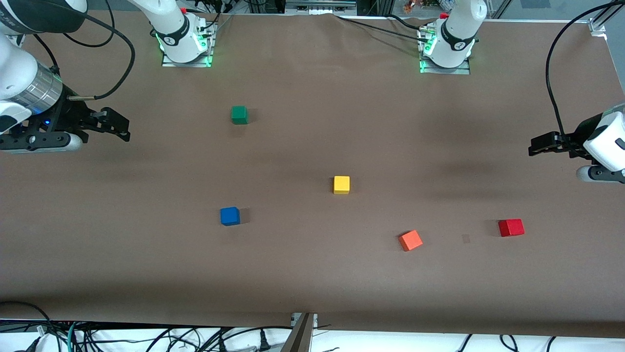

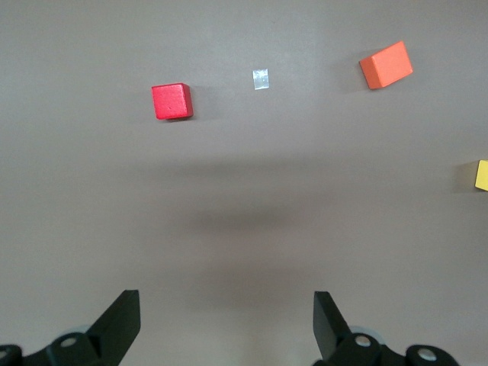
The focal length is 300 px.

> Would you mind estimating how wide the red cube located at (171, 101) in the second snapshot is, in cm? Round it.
Approximately 6 centimeters.
